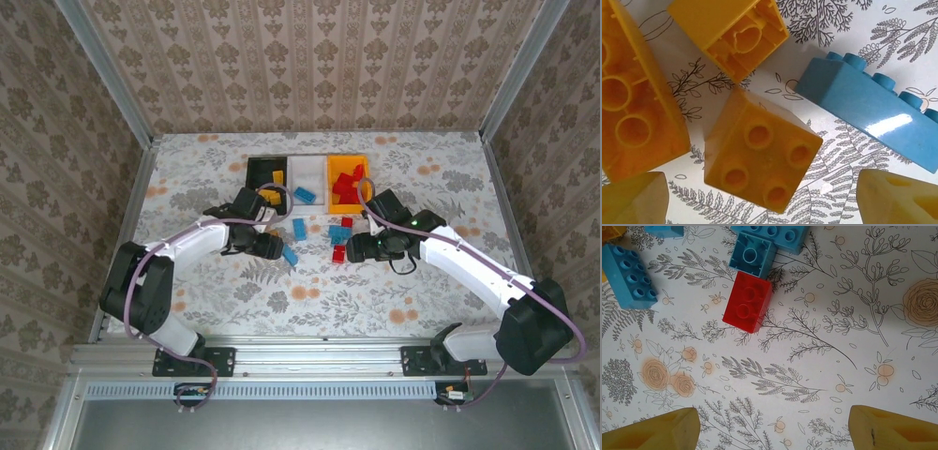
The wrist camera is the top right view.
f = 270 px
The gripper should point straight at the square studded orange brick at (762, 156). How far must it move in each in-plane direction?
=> I'd say 0.0 centimetres to the left and 0.9 centimetres up.
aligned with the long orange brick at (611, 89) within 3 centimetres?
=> No.
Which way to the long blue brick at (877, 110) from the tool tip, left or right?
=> It's right for the long blue brick at (877, 110).
